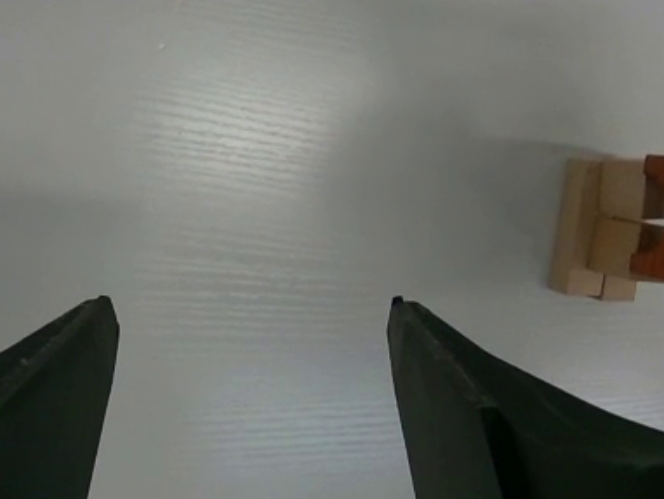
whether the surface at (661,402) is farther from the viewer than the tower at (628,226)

Yes

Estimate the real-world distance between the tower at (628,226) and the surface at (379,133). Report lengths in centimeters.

13.7 cm

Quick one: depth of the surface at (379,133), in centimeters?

33.5 cm

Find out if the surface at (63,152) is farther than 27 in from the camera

No

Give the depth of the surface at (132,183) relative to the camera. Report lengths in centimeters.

29.2 cm

